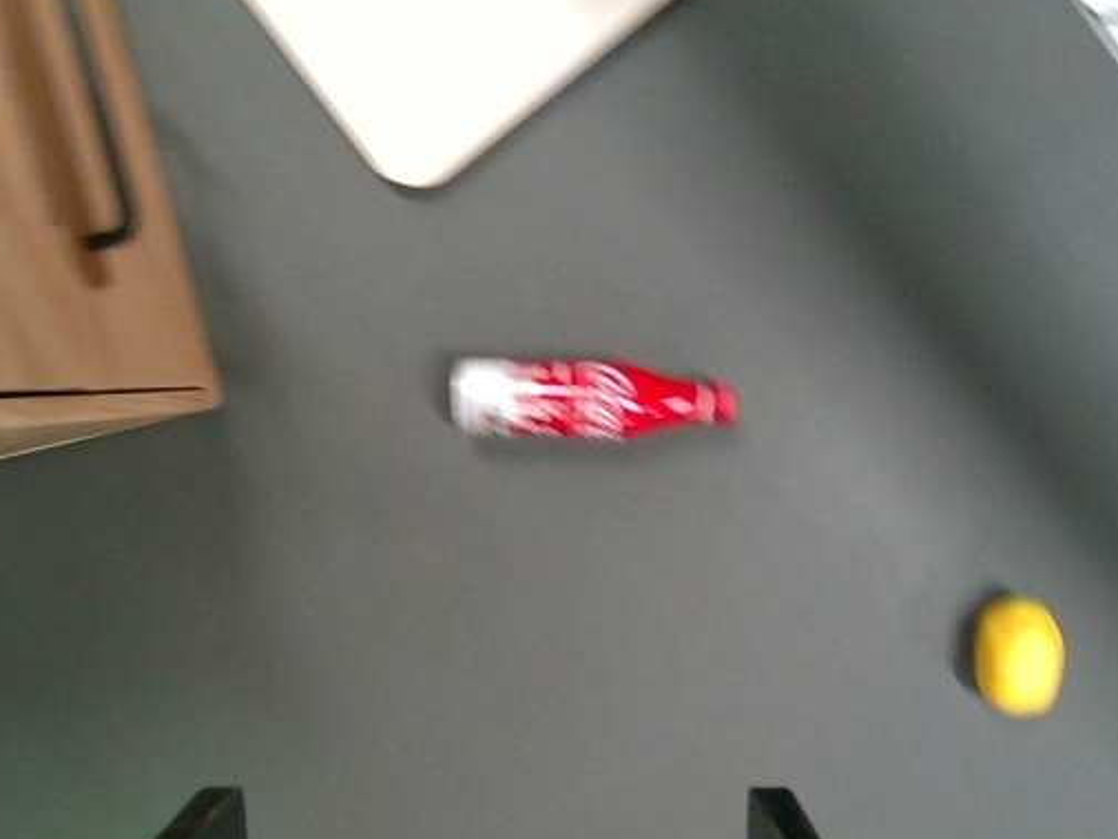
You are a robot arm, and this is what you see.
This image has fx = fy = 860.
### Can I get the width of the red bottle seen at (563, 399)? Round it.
5 centimeters

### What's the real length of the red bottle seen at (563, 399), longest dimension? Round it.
20 centimeters

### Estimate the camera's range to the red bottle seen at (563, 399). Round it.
58 centimeters

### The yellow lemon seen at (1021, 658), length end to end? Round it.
9 centimeters

